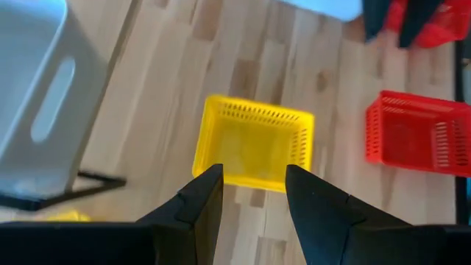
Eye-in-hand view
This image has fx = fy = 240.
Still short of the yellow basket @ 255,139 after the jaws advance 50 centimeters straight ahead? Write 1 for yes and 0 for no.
0
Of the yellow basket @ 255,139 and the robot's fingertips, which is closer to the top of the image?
the yellow basket @ 255,139
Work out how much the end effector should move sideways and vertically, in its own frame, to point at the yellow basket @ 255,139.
right by 1.8 centimeters, down by 8.0 centimeters
